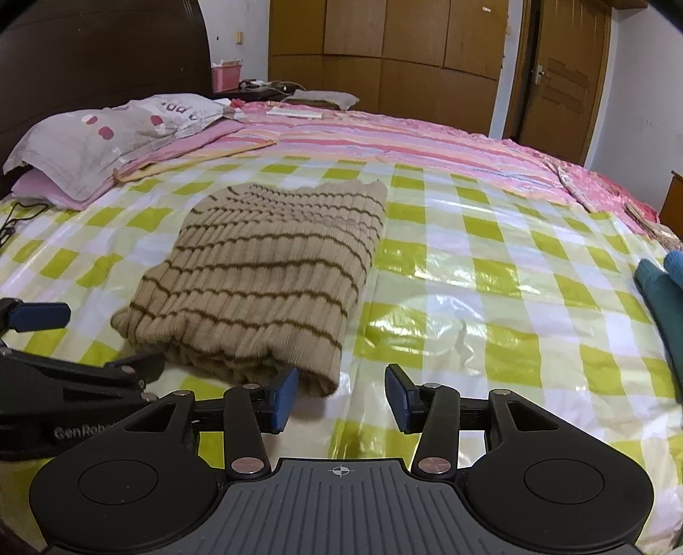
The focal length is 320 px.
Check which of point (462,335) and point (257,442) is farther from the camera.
point (462,335)
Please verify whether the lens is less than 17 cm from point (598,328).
no
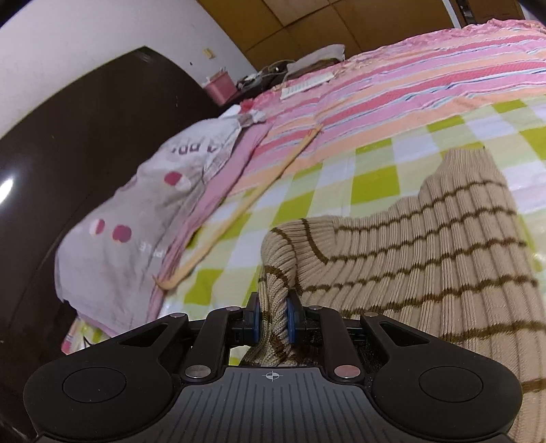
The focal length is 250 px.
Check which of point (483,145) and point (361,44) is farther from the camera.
point (361,44)
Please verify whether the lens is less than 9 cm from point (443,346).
yes
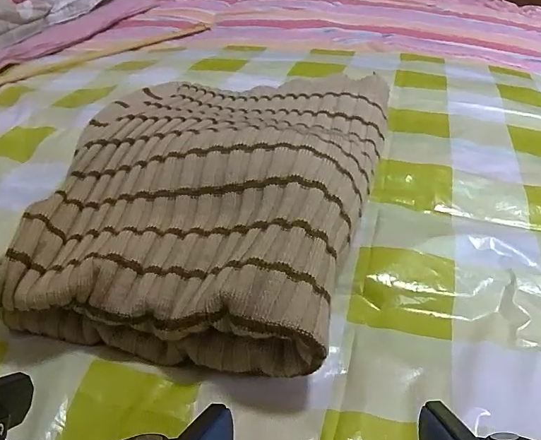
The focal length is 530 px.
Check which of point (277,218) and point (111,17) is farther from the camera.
point (111,17)
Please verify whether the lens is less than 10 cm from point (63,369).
no
